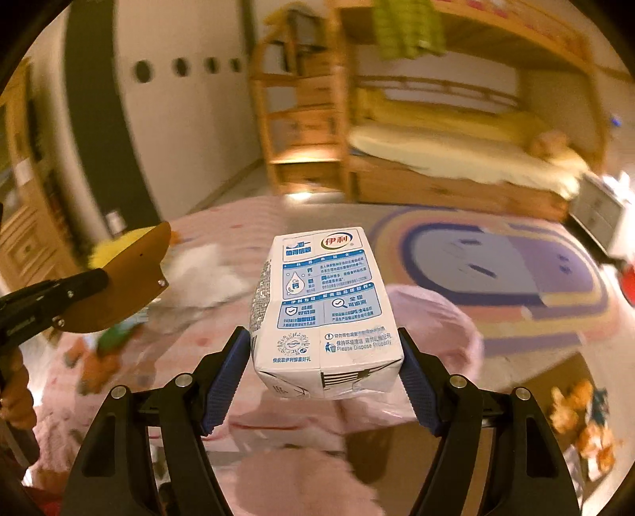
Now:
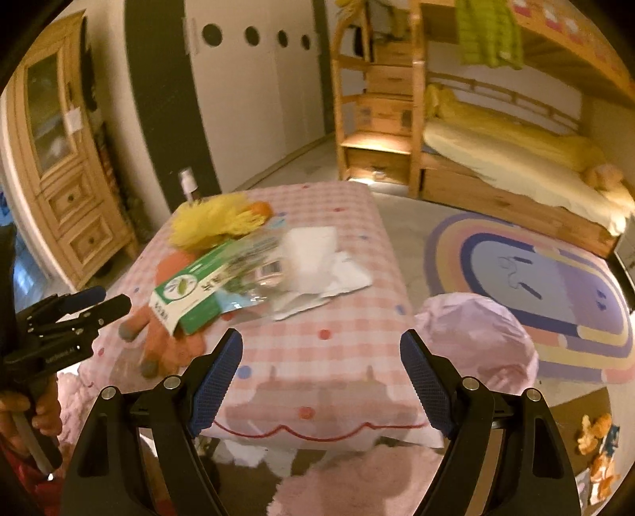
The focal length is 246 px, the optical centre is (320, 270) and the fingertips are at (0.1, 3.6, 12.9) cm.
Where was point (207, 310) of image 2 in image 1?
[117, 333]
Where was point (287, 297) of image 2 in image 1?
[175, 313]
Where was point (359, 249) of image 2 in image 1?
[245, 259]
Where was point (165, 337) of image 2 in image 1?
[92, 361]
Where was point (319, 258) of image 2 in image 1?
[200, 274]
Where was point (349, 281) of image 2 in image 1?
[228, 291]
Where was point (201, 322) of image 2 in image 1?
[115, 344]
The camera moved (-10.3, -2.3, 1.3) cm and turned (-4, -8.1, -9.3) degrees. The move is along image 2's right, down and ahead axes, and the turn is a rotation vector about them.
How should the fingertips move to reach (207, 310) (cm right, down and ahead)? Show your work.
Match in image 1: (117, 333)
Lens distortion: too large to triangulate
Estimated depth: about 24.4 cm
Right of the camera: about -12.3 cm
Down from the camera: about 4.4 cm
From the fingertips = (right, down, depth) - fingertips = (-12.3, 4.4, 24.4) - (0.1, 3.6, 12.9) = (-12.4, 0.8, 11.5) cm
Between the fingers? no
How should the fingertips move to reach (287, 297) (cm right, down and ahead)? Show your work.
Match in image 1: (175, 313)
Lens distortion: too large to triangulate
Estimated depth: about 24.8 cm
Right of the camera = (x - centre x) * depth / focal length = (287 - 320) * 24.8 / 246 = -3.3 cm
Down from the camera = (y - centre y) * depth / focal length = (297 - 270) * 24.8 / 246 = 2.7 cm
From the fingertips = (right, down, depth) - fingertips = (-3.3, 2.7, 24.8) - (0.1, 3.6, 12.9) = (-3.4, -0.9, 11.9) cm
Between the fingers? no
